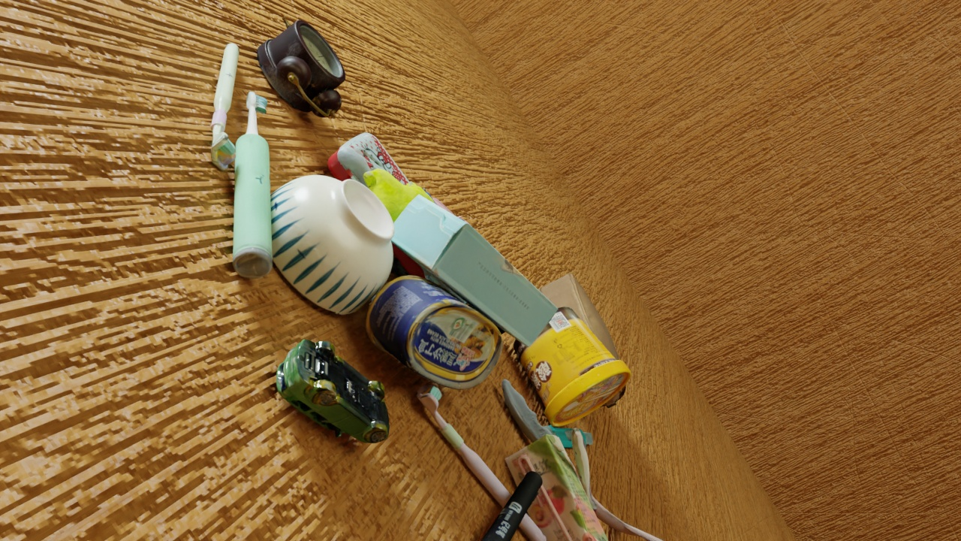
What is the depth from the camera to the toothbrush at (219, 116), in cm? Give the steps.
Edges: (227, 45), (222, 170)
True size across the line of sight ~ 10.5 cm
Size in the image = sqrt((227 - 222)**2 + (170 - 45)**2) = 125 px
Focal length ~ 690 px
Distance = focal length * true size / size in the image = 690 * 10.5 / 125 = 58.0 cm
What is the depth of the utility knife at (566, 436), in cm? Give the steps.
Edges: (546, 428), (591, 433)
True size across the line of sight ~ 5.9 cm
Size in the image = sqrt((591 - 546)**2 + (433 - 428)**2) = 45 px
Distance = focal length * true size / size in the image = 690 * 5.9 / 45 = 90.5 cm
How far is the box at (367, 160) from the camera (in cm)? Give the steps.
Edges: (332, 153), (424, 275)
True size across the line of sight ~ 15.5 cm
Size in the image = sqrt((424 - 332)**2 + (275 - 153)**2) = 153 px
Distance = focal length * true size / size in the image = 690 * 15.5 / 153 = 69.9 cm
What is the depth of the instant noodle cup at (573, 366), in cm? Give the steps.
Edges: (559, 309), (607, 406)
True size across the line of sight ~ 13.7 cm
Size in the image = sqrt((607 - 559)**2 + (406 - 309)**2) = 108 px
Distance = focal length * true size / size in the image = 690 * 13.7 / 108 = 87.5 cm
